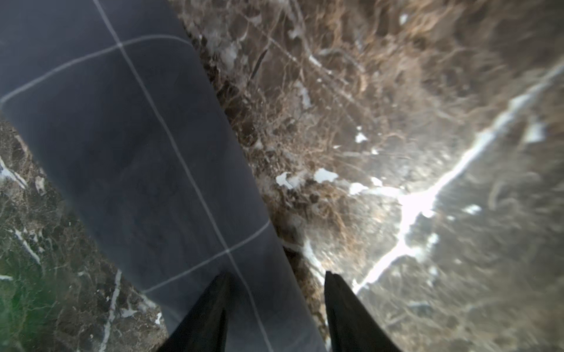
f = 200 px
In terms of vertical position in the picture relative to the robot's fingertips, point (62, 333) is further down.
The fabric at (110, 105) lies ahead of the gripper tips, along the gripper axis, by 2.5 centimetres.
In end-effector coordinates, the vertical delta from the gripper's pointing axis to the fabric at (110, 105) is 7.4 centimetres up.
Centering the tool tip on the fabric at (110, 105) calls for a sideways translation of 7.2 centimetres to the left.
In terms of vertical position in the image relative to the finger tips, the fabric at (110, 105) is further up.
